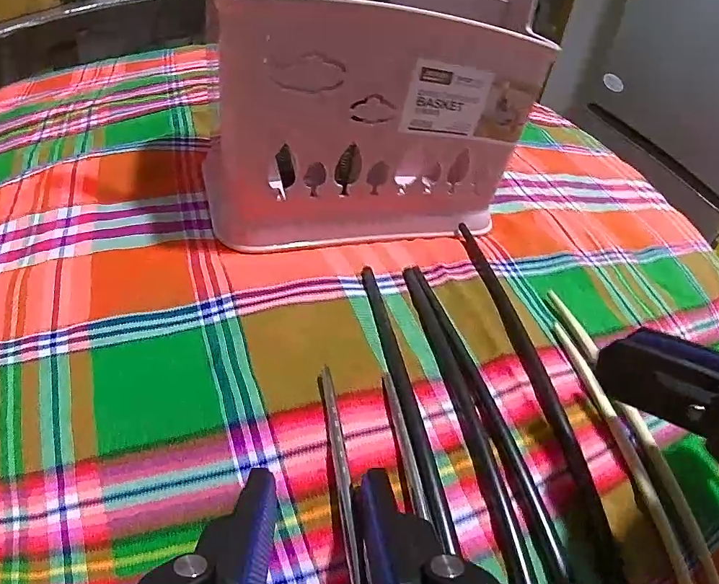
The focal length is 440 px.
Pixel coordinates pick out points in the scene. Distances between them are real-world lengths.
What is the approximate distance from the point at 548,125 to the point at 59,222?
0.416m

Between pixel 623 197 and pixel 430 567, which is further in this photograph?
pixel 623 197

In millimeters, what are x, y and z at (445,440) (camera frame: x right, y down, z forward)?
(29, 48, 140)

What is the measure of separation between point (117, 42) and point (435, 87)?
4.964 ft

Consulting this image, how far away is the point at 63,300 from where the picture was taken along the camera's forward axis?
147mm

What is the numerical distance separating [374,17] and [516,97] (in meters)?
0.078

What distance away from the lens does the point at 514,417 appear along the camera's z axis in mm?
150

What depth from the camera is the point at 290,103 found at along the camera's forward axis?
152mm

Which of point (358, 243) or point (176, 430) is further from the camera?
point (358, 243)

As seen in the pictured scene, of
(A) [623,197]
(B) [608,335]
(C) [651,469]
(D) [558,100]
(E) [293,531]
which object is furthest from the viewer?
(D) [558,100]

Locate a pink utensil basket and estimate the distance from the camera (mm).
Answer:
(370, 115), 166 mm

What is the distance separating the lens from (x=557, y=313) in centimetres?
19.6

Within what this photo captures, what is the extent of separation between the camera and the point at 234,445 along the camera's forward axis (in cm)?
12.4

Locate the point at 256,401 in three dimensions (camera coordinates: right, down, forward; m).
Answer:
(-0.033, 0.035, 0.136)

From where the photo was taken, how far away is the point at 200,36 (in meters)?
1.344

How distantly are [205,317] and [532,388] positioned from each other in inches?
5.02

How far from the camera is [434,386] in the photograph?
0.510 ft

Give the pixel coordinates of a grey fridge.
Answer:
[709, 79]

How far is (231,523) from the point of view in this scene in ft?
0.282
